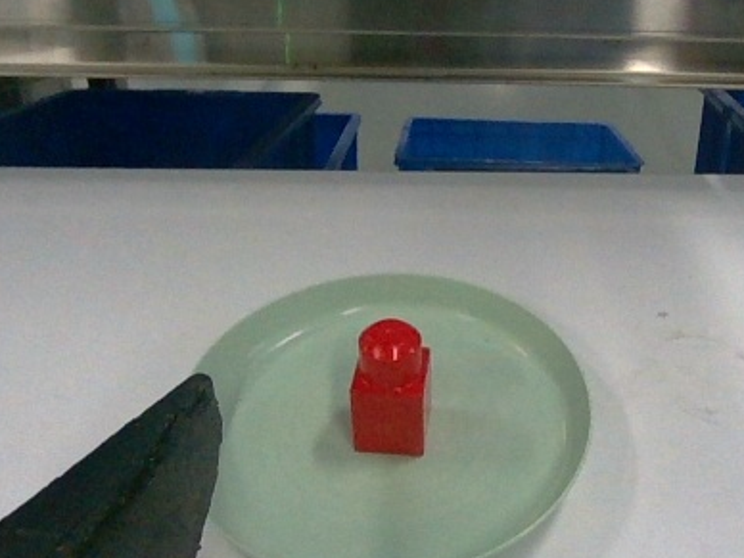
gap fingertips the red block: 22.1 cm
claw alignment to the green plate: left by 6.1 cm, down by 18.1 cm
